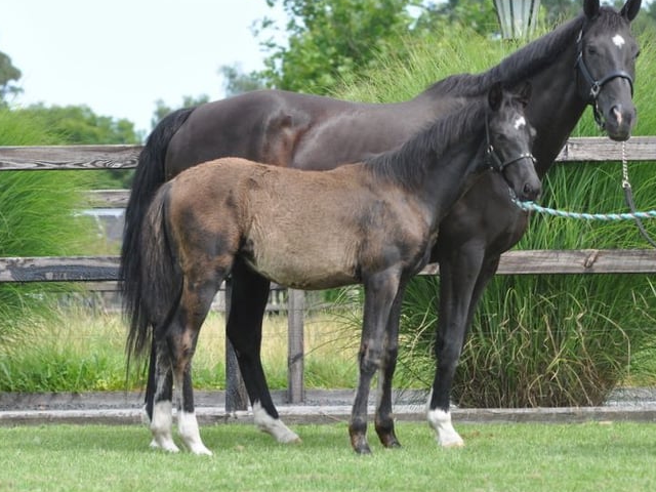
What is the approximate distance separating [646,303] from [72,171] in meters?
5.08

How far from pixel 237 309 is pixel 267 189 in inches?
72.8

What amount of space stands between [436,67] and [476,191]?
3.50 m

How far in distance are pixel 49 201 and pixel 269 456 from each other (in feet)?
19.7

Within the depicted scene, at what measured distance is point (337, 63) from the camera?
128 ft

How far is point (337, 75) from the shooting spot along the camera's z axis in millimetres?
38200

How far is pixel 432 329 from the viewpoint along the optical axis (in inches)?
582

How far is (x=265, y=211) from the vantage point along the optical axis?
11.5 meters

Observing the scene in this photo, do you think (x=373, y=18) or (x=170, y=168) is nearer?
(x=170, y=168)

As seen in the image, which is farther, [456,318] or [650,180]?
[650,180]

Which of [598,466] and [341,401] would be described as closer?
[598,466]

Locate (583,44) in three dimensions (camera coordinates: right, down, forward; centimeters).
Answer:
(139, -109, 1204)

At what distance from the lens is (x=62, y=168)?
15.1 m

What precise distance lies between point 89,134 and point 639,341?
59737 mm

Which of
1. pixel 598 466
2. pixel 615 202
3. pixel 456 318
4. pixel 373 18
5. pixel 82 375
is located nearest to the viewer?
pixel 598 466

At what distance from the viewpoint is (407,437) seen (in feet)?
43.5

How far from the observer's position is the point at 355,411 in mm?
11544

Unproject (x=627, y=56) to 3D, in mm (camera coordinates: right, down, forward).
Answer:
(1589, -1002, 11770)

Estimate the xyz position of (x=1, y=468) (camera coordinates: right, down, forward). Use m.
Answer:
(-1.56, 1.07, 10.64)

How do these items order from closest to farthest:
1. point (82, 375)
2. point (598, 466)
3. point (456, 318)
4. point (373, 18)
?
point (598, 466), point (456, 318), point (82, 375), point (373, 18)

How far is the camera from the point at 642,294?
14.6 meters

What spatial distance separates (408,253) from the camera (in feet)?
37.6

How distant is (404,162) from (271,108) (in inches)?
87.3
